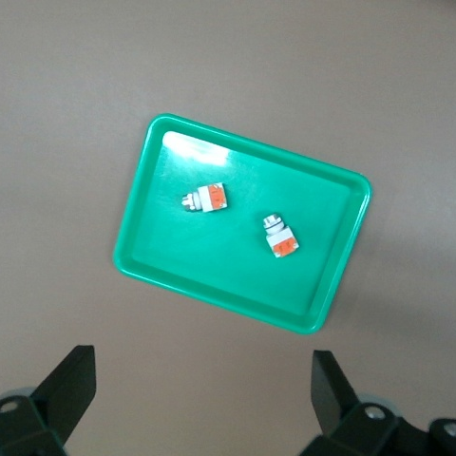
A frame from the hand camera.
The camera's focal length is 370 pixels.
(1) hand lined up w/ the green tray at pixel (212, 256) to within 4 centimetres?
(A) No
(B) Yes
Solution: (B)
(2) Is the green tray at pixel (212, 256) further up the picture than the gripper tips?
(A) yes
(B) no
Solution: (A)
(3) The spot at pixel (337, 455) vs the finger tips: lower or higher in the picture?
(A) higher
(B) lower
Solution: (B)
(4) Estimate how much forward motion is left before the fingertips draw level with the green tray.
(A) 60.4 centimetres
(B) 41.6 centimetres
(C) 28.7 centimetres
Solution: (B)
